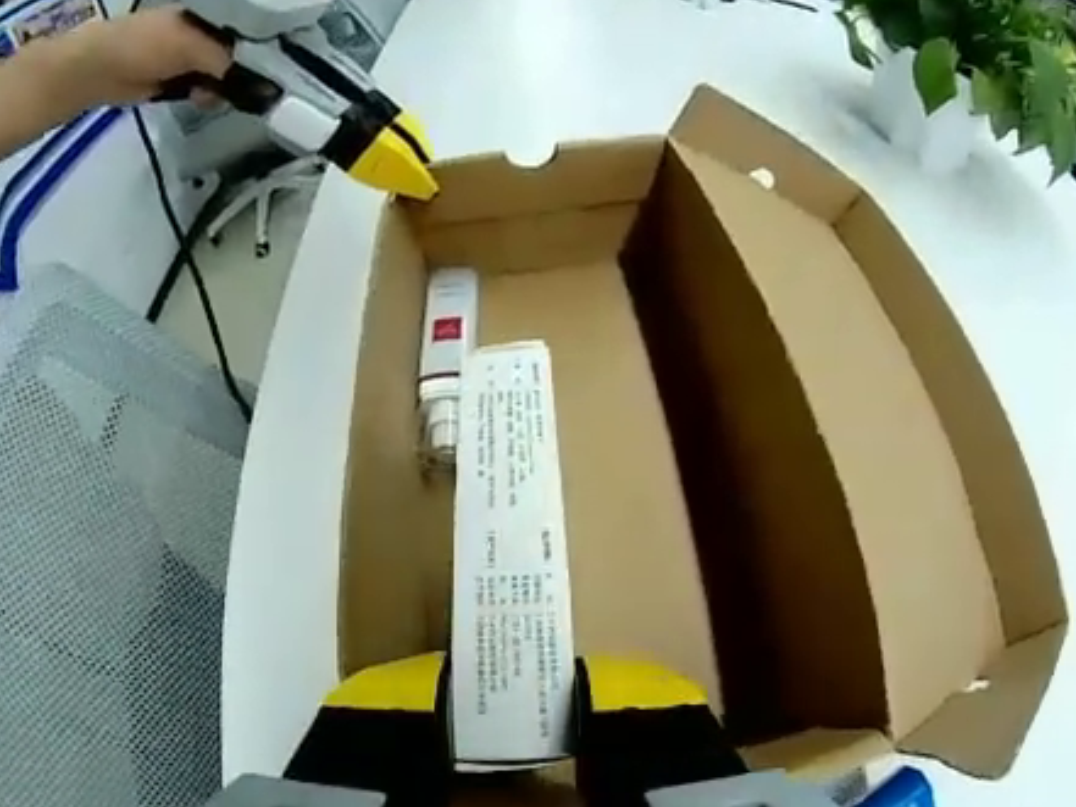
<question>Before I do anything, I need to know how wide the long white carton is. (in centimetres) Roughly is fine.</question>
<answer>3 centimetres</answer>
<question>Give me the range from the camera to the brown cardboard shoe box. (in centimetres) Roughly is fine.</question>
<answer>15 centimetres</answer>
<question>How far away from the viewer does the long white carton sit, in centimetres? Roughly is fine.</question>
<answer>10 centimetres</answer>
